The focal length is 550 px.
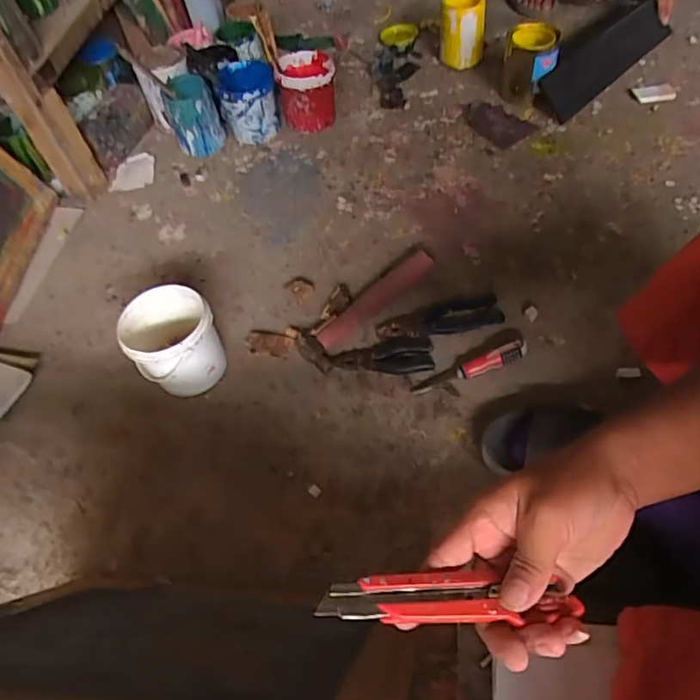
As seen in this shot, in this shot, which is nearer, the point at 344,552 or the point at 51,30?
the point at 344,552

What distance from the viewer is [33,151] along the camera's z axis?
42.19 inches

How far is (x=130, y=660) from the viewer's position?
17.28 inches

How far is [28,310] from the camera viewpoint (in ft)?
3.155

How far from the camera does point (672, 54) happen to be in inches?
42.97

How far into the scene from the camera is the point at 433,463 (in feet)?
2.388

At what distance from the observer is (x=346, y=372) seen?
0.812 m

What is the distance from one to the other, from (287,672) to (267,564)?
264 millimetres

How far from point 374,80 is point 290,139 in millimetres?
248

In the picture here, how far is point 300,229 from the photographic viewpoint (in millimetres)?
1005

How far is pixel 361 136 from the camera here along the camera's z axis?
1.080 m

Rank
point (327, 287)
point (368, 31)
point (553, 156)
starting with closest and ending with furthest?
point (327, 287), point (553, 156), point (368, 31)

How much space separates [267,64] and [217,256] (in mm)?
460

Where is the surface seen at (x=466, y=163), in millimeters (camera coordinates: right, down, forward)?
(222, -353, 1026)

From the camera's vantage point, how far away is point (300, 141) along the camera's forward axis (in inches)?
44.31

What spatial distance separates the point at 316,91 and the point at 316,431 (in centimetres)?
66.6

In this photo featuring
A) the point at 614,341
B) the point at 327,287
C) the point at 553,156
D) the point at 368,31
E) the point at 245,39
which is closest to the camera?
the point at 614,341

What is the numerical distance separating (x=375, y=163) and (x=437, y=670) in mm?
873

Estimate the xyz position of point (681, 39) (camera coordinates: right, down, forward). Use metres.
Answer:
(0.709, -0.663, 1.119)

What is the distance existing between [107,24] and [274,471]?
1.051 meters

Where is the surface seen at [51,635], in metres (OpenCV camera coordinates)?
(-0.248, 0.237, 0.489)

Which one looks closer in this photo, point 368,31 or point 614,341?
point 614,341

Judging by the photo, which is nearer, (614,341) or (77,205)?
(614,341)
